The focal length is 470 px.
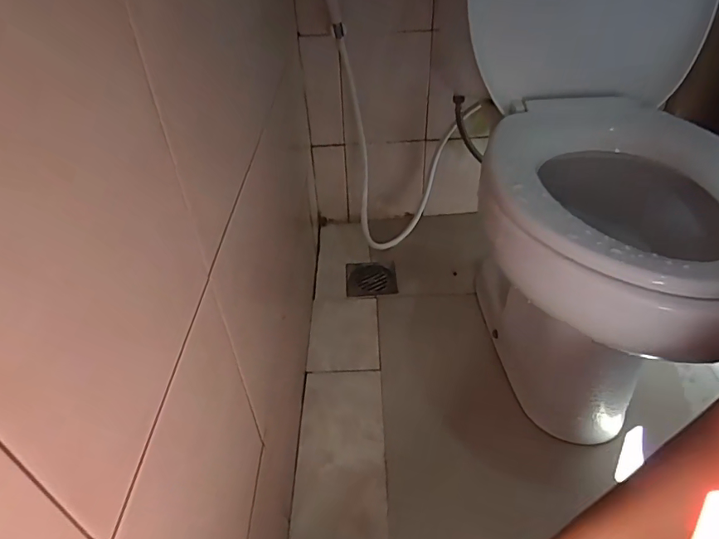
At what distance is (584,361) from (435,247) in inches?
20.59

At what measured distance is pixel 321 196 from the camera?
121.3 centimetres

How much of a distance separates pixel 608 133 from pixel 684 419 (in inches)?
19.76

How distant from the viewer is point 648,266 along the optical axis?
443 mm

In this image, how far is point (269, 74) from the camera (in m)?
0.938

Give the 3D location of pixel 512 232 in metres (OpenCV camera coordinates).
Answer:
(0.182, -0.044, 0.547)

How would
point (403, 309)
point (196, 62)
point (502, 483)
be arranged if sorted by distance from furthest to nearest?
1. point (403, 309)
2. point (196, 62)
3. point (502, 483)

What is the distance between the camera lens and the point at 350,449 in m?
0.762

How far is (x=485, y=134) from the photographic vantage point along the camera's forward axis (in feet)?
3.701

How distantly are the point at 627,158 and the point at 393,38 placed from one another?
0.581m

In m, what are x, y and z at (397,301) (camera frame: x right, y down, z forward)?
(0.085, 0.070, 1.033)

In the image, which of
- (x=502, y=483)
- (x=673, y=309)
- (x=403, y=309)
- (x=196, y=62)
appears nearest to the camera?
(x=673, y=309)

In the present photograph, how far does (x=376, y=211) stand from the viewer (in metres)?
1.278

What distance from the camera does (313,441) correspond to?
756 mm

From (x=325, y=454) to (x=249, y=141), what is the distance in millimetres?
679

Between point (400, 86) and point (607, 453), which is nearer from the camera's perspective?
point (607, 453)

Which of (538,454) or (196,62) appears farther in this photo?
(196,62)

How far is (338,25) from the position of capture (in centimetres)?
92.0

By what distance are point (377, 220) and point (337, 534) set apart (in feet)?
2.666

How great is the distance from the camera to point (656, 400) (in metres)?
0.798

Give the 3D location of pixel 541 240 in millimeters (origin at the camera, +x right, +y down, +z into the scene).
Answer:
(196, -32, 498)

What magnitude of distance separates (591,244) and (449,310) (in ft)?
1.821

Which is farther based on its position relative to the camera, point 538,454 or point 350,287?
point 350,287
